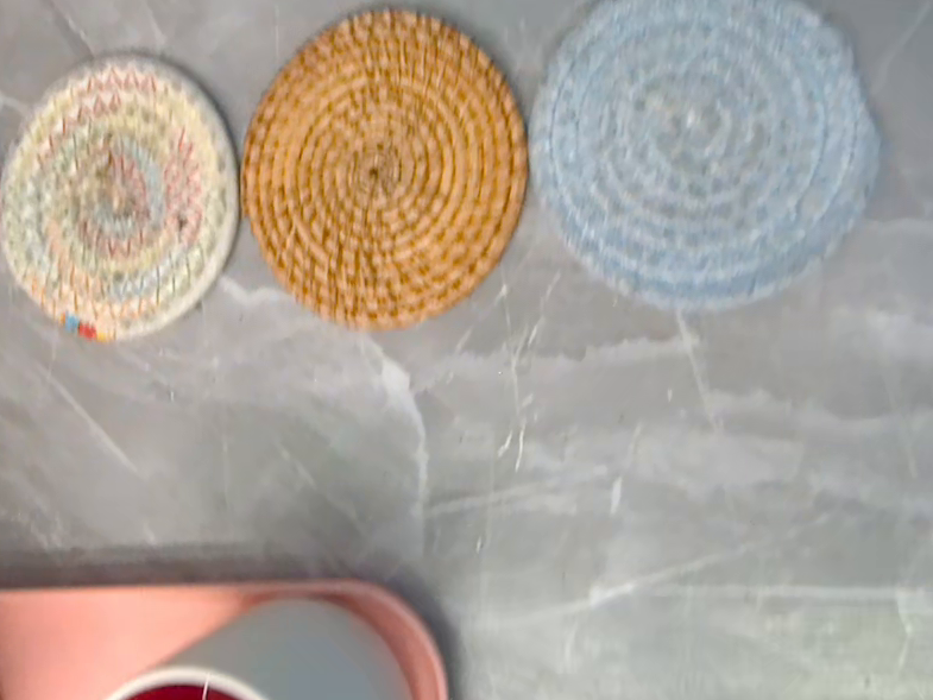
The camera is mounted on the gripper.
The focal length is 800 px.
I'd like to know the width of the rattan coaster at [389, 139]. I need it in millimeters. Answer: ~104mm
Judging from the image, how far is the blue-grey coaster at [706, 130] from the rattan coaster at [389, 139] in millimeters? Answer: ~108mm
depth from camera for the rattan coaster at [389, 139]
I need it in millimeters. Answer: ~289mm
